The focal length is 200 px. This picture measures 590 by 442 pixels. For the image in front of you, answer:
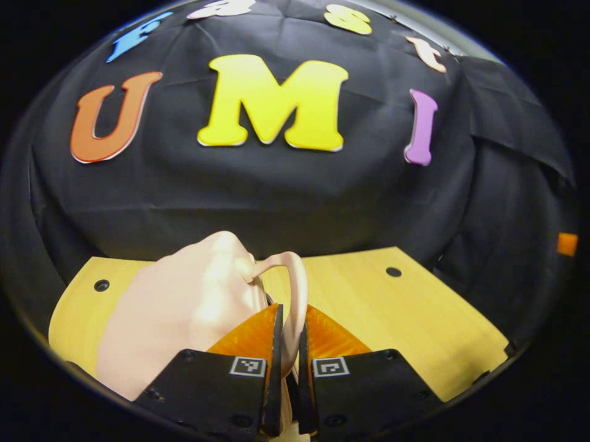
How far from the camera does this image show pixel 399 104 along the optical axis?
40.8 centimetres

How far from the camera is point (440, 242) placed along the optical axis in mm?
671

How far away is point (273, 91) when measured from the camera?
33.1 centimetres

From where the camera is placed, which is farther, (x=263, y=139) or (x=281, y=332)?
(x=263, y=139)

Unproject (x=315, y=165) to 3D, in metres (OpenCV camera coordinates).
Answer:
(0.046, -0.141, 0.418)

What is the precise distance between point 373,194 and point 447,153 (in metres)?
0.40

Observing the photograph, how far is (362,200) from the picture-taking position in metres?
0.49

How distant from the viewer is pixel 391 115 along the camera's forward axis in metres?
0.42

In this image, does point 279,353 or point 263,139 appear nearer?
point 279,353

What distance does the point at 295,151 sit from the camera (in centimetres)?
39.5

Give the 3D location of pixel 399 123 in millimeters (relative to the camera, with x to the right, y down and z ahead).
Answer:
(295, -317, 429)

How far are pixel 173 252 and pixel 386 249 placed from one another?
655 mm

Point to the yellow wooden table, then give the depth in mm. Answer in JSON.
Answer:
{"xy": [407, 314], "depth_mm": 332}

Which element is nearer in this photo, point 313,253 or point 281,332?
point 281,332

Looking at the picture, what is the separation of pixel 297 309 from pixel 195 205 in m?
0.37

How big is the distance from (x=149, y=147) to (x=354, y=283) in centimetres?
60.2

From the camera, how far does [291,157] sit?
397 millimetres

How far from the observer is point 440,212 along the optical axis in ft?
1.98
